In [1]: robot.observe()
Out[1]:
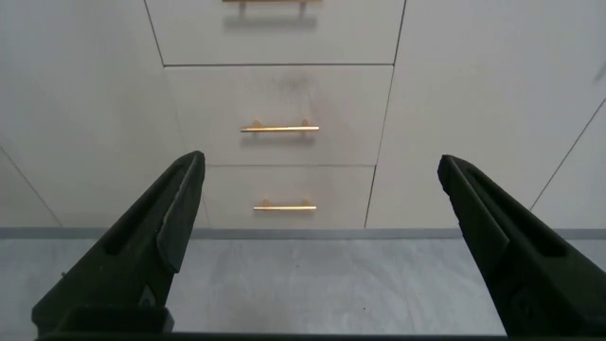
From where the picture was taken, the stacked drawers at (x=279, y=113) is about 579 mm away.
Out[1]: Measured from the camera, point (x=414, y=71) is 531 mm away.
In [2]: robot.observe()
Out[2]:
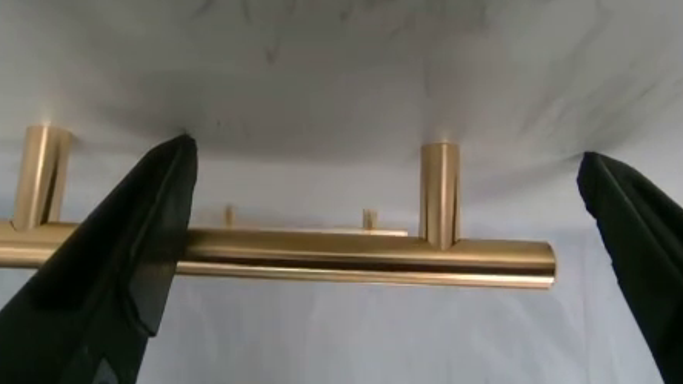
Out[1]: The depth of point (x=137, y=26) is 486 mm.
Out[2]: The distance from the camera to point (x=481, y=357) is 516 mm.
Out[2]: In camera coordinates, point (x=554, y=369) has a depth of 516 mm.
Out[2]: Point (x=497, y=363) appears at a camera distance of 516 mm.
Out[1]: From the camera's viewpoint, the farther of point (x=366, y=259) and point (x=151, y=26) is point (x=366, y=259).
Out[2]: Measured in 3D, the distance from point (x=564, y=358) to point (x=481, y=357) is 89 mm.
